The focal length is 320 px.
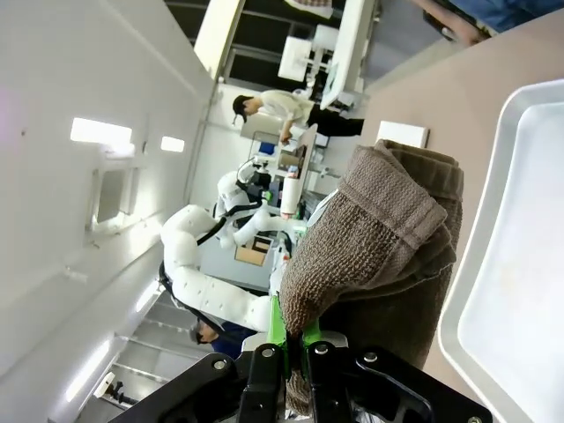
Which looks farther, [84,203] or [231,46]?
[231,46]

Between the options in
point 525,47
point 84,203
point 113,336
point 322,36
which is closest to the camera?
point 525,47

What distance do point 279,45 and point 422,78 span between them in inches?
208.76

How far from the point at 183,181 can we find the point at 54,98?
3.506 m

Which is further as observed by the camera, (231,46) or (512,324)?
(231,46)

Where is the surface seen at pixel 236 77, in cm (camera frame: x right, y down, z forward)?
(-80.5, -248.7, 536.1)

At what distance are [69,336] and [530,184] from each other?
3147 mm

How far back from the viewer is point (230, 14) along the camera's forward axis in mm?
4759

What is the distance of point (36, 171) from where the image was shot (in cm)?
166.7

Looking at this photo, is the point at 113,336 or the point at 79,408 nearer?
the point at 79,408

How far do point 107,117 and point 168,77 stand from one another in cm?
130.6

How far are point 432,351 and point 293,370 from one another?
41.2 centimetres

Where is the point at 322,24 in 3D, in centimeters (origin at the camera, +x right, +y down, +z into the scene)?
(70.4, -331.1, 482.5)

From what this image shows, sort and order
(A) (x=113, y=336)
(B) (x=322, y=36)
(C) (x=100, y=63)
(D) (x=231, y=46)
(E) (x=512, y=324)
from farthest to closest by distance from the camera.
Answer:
1. (D) (x=231, y=46)
2. (B) (x=322, y=36)
3. (A) (x=113, y=336)
4. (C) (x=100, y=63)
5. (E) (x=512, y=324)

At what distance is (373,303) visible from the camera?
131 mm

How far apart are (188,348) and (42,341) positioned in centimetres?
224.4

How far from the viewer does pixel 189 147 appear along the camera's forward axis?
196.98 inches

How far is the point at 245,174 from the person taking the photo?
1.163 m

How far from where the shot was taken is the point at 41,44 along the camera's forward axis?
1.340 metres

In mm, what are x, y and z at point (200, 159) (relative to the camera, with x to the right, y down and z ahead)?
(-1457, -1036, 5618)

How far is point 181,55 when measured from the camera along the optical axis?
3.526 metres

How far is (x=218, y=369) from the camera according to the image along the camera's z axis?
3.69 inches

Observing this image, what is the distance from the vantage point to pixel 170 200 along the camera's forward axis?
4.655 meters
